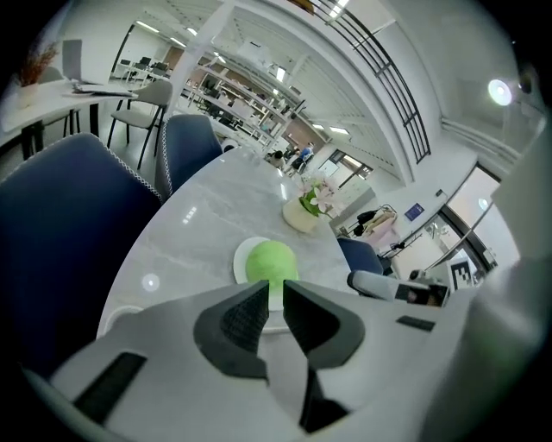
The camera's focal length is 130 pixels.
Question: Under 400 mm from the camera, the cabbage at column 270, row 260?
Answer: Yes

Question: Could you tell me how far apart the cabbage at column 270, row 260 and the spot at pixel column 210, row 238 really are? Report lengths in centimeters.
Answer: 12.0 cm

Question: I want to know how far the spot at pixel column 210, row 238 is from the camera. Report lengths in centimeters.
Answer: 22.7 cm

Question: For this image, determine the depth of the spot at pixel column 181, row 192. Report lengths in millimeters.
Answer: 246 mm

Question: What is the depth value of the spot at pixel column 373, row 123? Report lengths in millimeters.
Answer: 1970 mm

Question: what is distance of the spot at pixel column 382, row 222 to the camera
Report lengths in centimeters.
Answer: 255.1 cm

